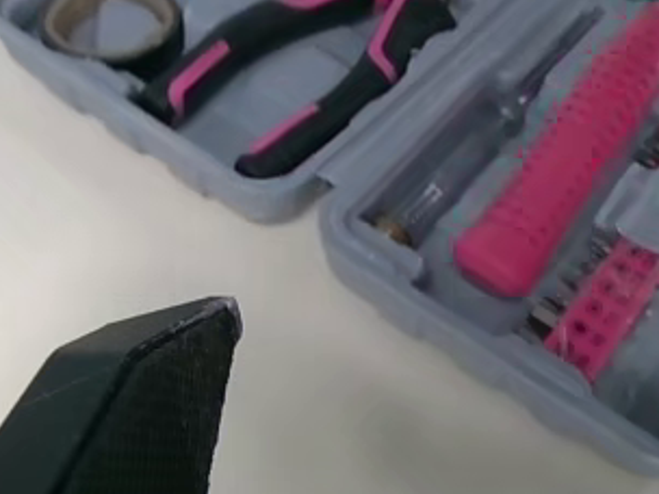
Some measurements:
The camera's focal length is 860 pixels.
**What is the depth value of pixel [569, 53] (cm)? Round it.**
28 cm

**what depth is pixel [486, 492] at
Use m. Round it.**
0.20 m

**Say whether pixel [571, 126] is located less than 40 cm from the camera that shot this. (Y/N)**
Y

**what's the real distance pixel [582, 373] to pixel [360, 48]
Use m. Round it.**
0.13 m

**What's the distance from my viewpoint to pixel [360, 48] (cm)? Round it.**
28 cm

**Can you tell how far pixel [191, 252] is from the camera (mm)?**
242 mm

